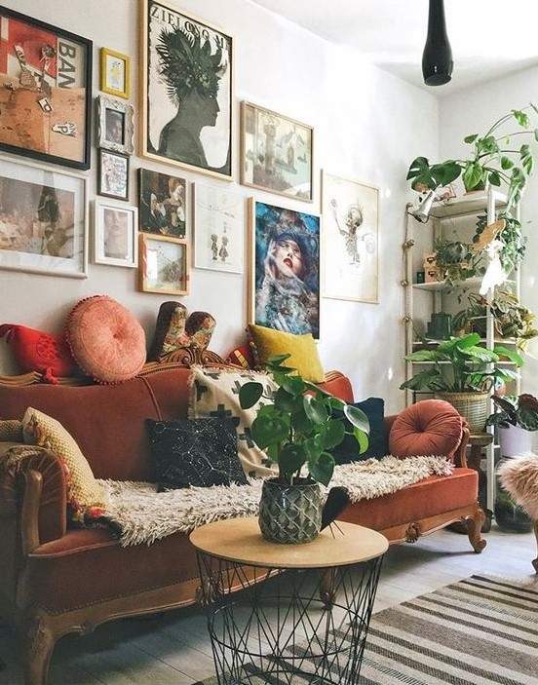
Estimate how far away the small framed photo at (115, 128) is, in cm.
290.4
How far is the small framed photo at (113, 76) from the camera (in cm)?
292.6
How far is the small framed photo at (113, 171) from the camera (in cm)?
290.2
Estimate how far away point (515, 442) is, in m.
3.967
